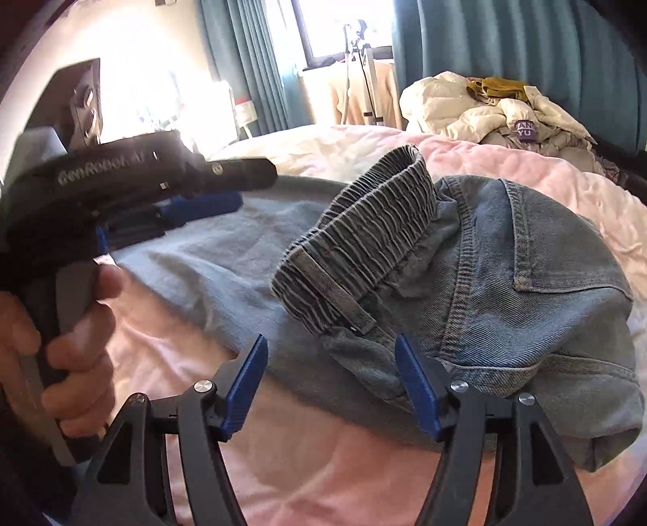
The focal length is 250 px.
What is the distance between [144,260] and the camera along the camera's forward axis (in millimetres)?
276

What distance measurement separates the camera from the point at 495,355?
10.5 centimetres

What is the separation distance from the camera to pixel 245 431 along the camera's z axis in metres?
0.138

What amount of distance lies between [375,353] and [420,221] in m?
0.097

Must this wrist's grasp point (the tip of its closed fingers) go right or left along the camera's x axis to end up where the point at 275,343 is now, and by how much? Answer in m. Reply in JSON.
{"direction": "left", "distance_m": 0.039}

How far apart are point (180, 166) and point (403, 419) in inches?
6.78

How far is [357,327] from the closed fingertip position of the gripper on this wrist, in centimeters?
1.9

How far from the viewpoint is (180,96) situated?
1.159 metres

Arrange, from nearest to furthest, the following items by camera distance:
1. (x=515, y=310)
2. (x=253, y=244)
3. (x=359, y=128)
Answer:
(x=515, y=310) < (x=253, y=244) < (x=359, y=128)

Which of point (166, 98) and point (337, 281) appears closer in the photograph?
point (337, 281)

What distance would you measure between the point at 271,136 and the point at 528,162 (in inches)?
21.88

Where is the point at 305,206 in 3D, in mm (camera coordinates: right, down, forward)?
(-28, -77, 286)

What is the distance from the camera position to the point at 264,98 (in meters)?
1.367

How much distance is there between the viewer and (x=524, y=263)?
0.121m

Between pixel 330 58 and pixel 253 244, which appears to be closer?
pixel 253 244

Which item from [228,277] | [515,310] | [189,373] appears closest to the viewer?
[515,310]

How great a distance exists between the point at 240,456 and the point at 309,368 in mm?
83

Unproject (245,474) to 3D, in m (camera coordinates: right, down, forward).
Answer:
(-0.056, 0.135, 0.117)

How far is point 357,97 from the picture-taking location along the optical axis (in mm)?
1109

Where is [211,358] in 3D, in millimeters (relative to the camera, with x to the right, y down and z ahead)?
(-97, 71, 179)

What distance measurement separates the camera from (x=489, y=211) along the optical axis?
0.154m

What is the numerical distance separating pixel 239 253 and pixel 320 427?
0.189 metres

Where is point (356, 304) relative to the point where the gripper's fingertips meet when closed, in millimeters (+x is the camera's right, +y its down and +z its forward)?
(14, -18, 10)

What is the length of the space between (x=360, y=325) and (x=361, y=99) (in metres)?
1.406

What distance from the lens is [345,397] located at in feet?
0.464

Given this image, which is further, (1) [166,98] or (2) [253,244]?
(1) [166,98]

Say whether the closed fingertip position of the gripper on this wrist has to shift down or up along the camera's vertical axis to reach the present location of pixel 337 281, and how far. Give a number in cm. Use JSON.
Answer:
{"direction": "up", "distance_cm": 3.1}
